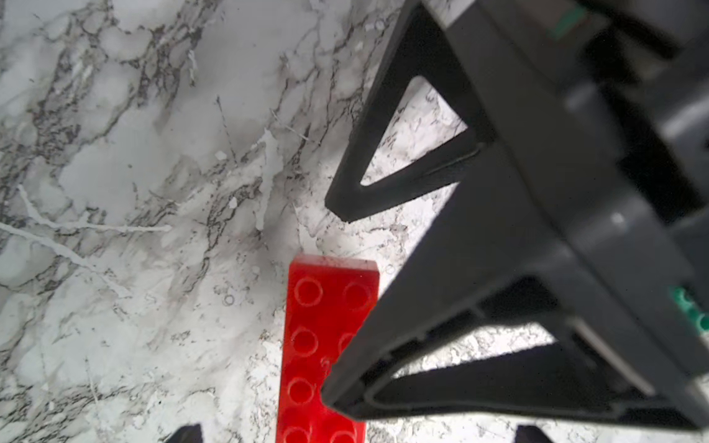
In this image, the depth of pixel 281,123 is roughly 20.0cm.
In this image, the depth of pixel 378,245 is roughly 21.2cm.
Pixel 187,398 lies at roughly 21.6cm from the camera.
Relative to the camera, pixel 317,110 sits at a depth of 20.0cm.
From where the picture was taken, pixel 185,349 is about 21.3cm away.
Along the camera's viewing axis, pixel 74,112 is 19.5cm out.
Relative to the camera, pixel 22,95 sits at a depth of 19.2cm.
